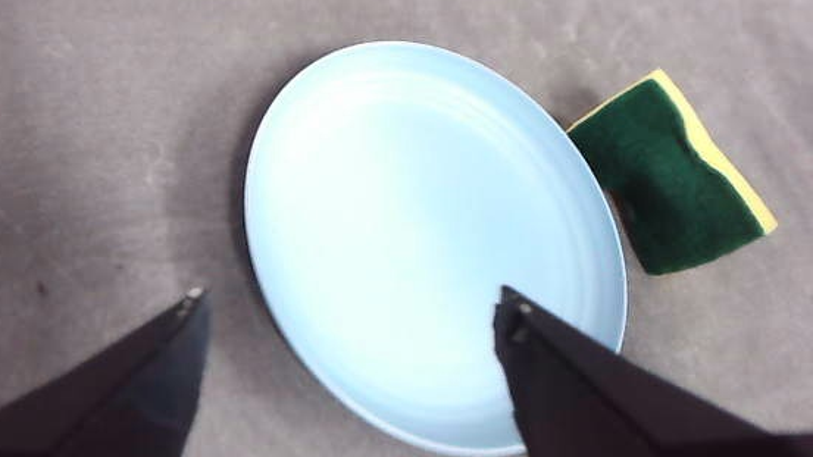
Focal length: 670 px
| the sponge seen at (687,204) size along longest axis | 3.9 inches. |
